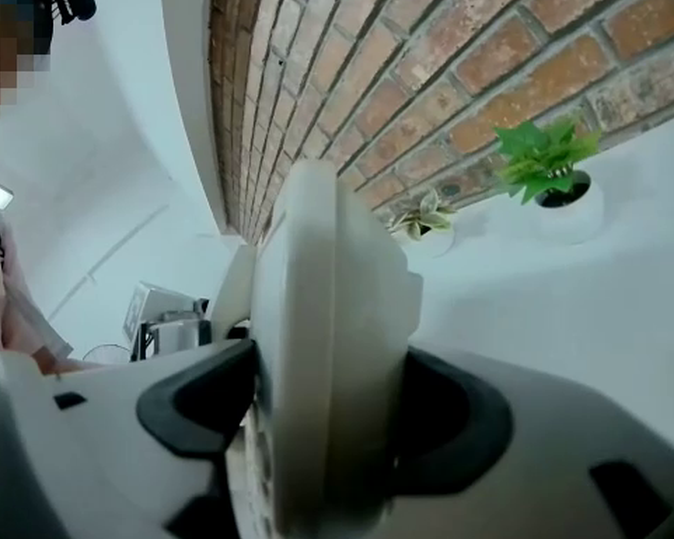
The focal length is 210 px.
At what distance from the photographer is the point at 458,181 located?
0.949 feet

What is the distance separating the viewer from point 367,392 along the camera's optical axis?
7.9 cm

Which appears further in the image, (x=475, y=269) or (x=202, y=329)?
(x=475, y=269)

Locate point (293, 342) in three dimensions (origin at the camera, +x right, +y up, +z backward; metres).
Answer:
(-0.014, -0.024, -0.068)

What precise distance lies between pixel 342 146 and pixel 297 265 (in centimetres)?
39.5

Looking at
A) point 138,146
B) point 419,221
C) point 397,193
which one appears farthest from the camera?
point 138,146

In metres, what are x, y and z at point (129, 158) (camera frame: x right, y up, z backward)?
(-2.394, 1.194, -1.567)

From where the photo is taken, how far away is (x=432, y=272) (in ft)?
0.89

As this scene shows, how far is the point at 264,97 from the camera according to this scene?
1.275ft

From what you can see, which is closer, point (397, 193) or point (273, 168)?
point (397, 193)

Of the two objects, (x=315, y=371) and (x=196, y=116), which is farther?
(x=196, y=116)

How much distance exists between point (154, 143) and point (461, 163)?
2098 mm

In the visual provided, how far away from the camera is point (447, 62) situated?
0.549 ft

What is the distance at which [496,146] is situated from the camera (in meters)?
0.21

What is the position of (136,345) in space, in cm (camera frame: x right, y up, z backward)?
(-17.7, -7.6, -14.3)

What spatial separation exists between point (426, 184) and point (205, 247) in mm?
2202

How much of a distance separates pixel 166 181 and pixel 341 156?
2429 mm

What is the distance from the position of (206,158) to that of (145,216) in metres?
1.73

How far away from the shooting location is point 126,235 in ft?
5.21

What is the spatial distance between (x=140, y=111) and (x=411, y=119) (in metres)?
1.67

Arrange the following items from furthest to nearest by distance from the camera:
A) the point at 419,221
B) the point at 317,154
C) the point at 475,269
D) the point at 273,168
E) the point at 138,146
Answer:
the point at 138,146 → the point at 273,168 → the point at 317,154 → the point at 419,221 → the point at 475,269

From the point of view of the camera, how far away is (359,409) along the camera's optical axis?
77 millimetres

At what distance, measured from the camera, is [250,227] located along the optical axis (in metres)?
1.42
